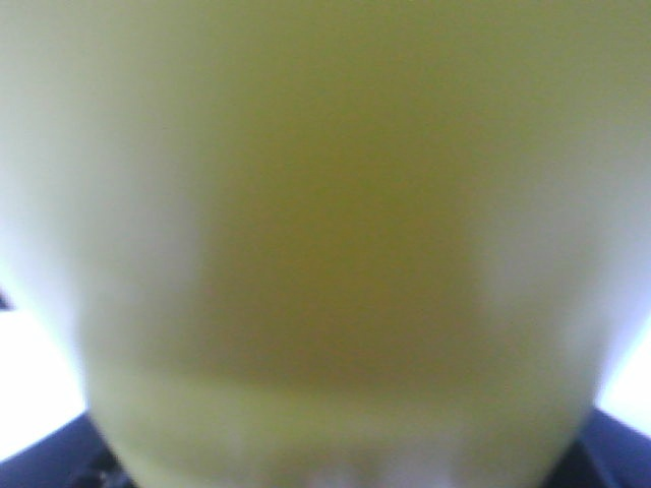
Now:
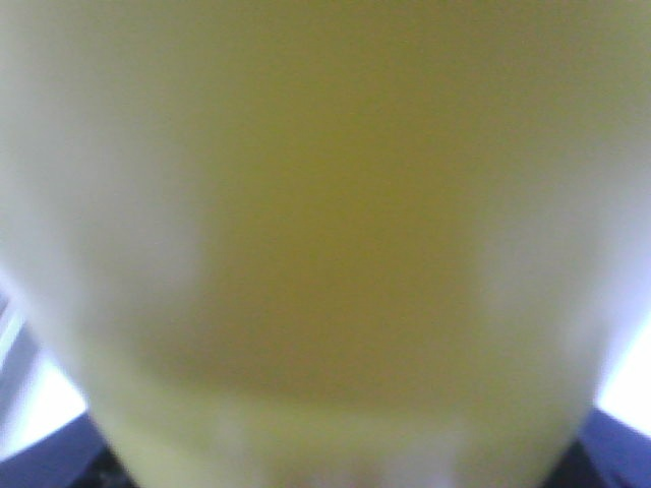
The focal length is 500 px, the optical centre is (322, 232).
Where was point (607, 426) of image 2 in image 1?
on the gripper
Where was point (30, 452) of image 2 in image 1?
on the gripper
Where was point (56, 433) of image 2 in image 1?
on the gripper
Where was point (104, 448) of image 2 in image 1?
on the gripper
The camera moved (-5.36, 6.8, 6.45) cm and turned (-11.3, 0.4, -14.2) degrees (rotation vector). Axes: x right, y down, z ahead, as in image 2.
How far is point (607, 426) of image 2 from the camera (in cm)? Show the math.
Same point in image 1: it moves with the camera, so can't triangulate
Depth ≈ 6.9 cm
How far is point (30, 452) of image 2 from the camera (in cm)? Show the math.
Same point in image 1: it moves with the camera, so can't triangulate
Depth ≈ 7.5 cm
